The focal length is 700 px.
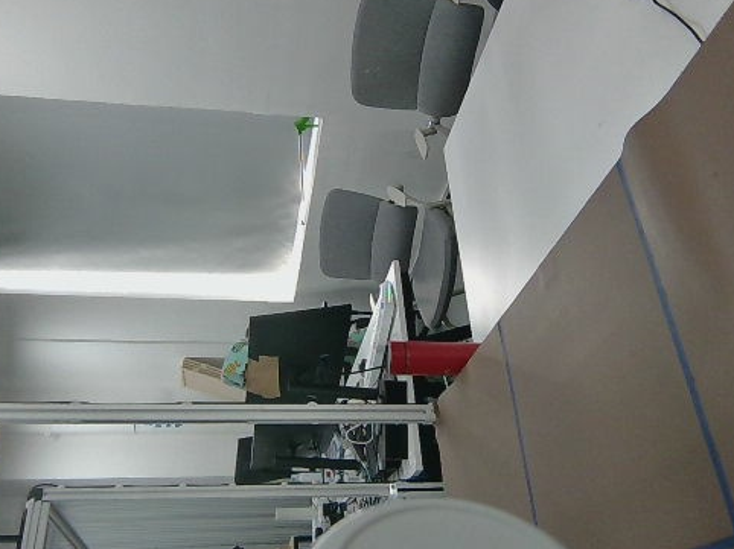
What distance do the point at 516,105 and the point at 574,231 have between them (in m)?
0.532

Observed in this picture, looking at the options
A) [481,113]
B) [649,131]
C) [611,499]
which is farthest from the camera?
[481,113]

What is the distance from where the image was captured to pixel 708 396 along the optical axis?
24.63 inches

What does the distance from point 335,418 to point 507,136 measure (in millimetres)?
651

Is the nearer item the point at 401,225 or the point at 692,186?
the point at 692,186

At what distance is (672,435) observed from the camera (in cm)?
67.7

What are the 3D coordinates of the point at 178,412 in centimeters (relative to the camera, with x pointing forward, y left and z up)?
(134.0, 35.5, -26.2)

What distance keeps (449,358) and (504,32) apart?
0.661 metres

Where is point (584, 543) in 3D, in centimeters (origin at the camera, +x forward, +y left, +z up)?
(84.3, -25.7, -31.9)

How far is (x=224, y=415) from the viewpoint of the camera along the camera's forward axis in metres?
1.353

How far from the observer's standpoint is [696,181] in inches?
25.45

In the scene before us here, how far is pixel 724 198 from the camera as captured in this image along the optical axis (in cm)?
60.9

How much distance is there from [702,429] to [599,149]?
1.684ft

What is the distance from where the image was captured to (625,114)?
3.158ft

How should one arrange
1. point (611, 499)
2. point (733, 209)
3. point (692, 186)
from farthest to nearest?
point (611, 499)
point (692, 186)
point (733, 209)

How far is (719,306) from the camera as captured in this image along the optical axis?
0.614 m

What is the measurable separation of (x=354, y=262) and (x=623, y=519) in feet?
8.346

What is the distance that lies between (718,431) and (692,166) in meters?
0.240

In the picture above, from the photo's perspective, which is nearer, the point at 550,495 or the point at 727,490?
the point at 727,490

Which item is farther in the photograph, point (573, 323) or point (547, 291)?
point (547, 291)

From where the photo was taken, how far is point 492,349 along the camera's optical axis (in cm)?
114.7

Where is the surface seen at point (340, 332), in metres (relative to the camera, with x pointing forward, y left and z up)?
(2.283, 0.086, -0.187)

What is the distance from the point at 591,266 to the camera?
0.834 m
